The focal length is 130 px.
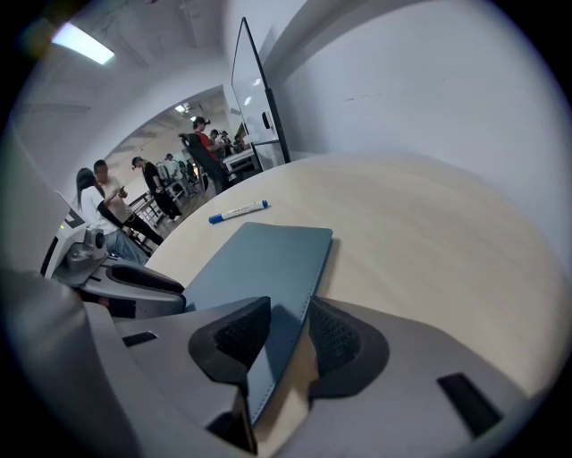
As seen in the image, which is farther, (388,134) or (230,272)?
(388,134)

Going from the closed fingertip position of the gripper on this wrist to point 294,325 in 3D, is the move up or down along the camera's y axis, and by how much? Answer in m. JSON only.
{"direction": "down", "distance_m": 0.031}

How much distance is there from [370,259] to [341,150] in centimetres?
88.8

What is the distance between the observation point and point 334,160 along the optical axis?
445mm

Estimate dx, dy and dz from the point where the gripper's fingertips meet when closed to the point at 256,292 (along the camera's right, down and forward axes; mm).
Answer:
(-25, 12, 20)

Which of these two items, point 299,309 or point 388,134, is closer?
point 299,309

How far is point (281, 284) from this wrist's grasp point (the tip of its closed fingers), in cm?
2.0

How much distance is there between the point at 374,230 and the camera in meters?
0.160

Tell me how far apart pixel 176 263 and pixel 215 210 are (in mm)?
188

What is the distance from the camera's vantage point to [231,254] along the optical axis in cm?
16.5

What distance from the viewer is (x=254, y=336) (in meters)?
0.081

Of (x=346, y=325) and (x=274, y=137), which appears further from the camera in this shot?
(x=274, y=137)

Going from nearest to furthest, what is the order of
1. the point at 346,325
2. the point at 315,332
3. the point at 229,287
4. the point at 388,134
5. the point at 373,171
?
the point at 346,325, the point at 315,332, the point at 229,287, the point at 373,171, the point at 388,134

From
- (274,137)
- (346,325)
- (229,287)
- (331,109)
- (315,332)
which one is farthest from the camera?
(274,137)

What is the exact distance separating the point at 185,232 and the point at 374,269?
427mm

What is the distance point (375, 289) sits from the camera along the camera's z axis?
0.107 m

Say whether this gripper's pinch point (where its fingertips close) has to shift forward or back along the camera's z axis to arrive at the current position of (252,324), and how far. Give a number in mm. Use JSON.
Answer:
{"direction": "back", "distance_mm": 26}

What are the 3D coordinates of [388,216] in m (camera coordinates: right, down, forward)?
(0.146, -0.019, 0.172)

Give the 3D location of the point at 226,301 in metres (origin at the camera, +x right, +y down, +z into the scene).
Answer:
(-0.066, 0.077, 0.127)

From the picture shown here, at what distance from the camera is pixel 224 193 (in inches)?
18.62

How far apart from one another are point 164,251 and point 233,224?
0.217 m

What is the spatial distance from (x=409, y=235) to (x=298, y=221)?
15.9cm

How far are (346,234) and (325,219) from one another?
0.149 ft

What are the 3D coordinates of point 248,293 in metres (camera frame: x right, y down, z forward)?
(-0.042, 0.067, 0.128)

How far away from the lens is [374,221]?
0.566 ft

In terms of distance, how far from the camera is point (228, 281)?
141mm

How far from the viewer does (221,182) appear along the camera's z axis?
54.15 inches
